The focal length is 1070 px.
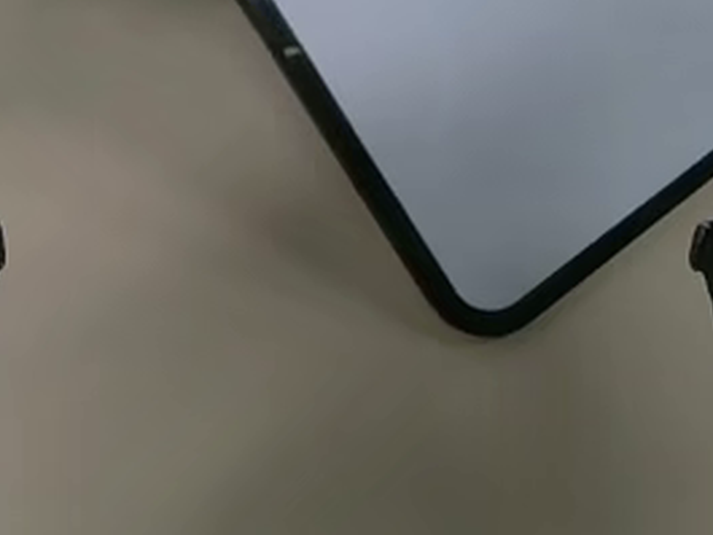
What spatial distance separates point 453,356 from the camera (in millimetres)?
195

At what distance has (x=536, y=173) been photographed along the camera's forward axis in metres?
0.191

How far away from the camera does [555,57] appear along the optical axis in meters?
0.192

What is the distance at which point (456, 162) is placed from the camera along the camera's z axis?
0.187m

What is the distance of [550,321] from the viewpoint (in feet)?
0.656

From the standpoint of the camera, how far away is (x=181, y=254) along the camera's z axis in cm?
20.2

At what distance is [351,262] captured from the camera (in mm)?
206

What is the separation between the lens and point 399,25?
0.601 feet

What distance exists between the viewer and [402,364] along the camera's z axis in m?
0.193
